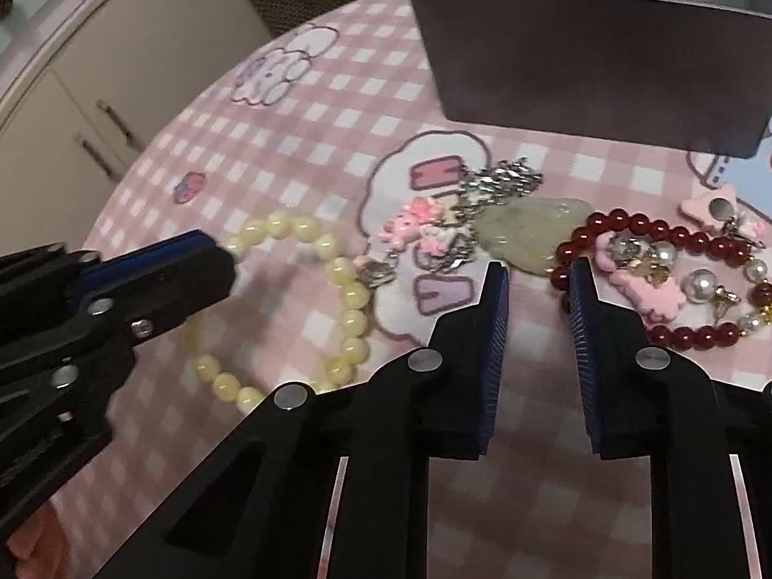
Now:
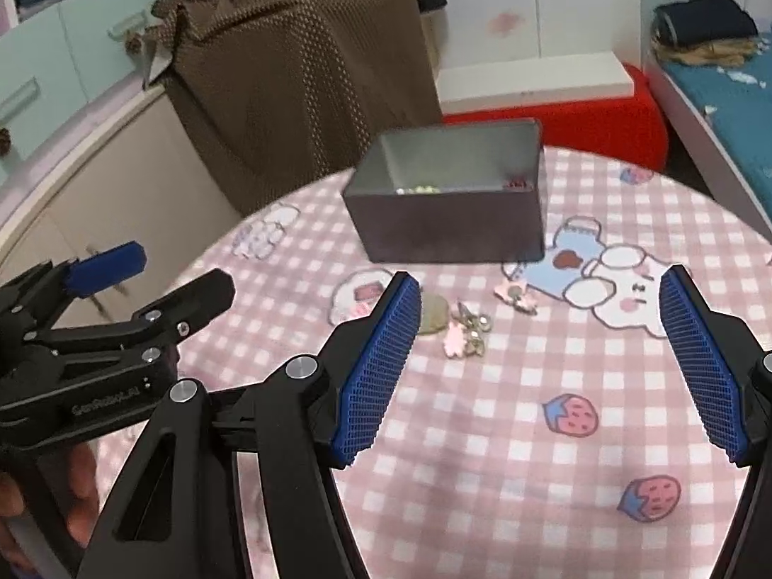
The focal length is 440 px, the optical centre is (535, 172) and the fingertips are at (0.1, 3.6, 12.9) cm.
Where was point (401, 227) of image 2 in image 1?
[511, 56]
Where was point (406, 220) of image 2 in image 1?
[523, 44]
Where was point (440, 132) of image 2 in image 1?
out of view
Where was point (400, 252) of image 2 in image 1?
[502, 104]
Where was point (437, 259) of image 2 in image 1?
[570, 124]
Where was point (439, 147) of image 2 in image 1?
out of view
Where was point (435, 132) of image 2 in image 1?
out of view
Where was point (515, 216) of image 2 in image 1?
[734, 60]
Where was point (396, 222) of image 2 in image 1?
[503, 46]
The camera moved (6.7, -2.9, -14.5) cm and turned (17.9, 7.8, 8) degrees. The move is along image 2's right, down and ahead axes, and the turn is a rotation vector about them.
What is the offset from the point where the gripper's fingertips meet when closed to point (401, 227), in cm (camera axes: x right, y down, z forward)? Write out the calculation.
Match in image 1: (511, 56)
Lens distortion: too large to triangulate
Depth by eye ≈ 31.0 cm
Right of the camera ≈ -9.8 cm
Down from the camera ≈ 4.0 cm
Offset = (right, down, depth) − fingertips = (-9.8, 4.0, 31.0) − (0.1, 3.6, 12.9) = (-9.9, 0.4, 18.1) cm
Between the fingers? no
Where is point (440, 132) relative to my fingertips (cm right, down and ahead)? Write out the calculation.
Match in image 1: out of view, so can't triangulate
Depth by eye ≈ 36.9 cm
Right of the camera = (x − centre x) × depth / focal length = (440 − 535) × 36.9 / 440 = -8.0 cm
Down from the camera = (y − centre y) × depth / focal length = (132 − 172) × 36.9 / 440 = -3.4 cm
Offset = (right, down, depth) − fingertips = (-8.0, -3.4, 36.9) − (0.1, 3.6, 12.9) = (-8.1, -7.0, 24.0) cm
Between the fingers? no
